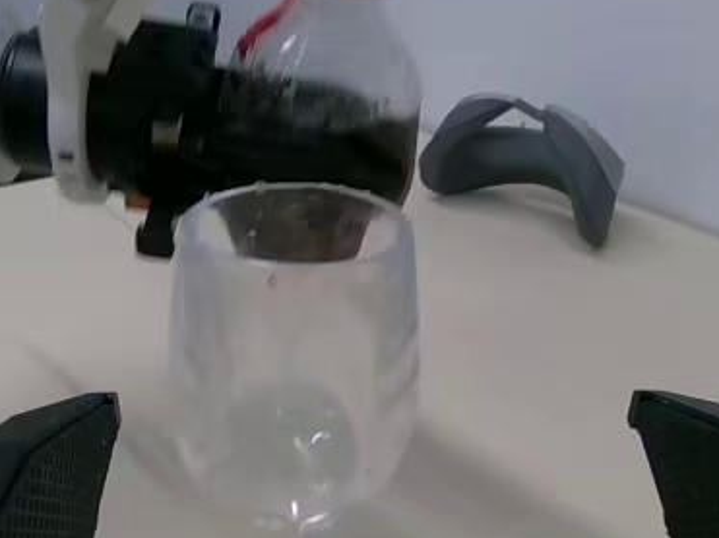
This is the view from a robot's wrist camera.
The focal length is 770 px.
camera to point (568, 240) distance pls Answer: about 622mm
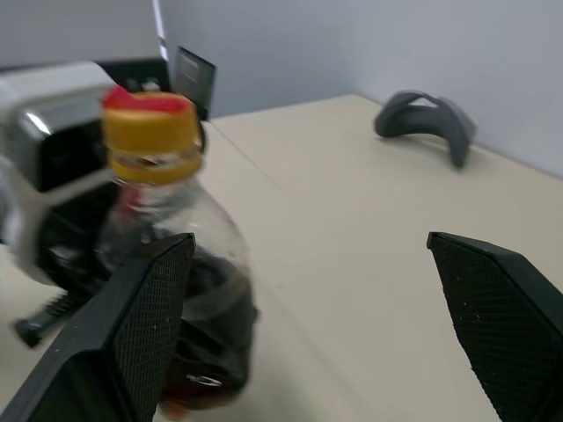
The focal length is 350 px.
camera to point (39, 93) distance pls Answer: about 117mm
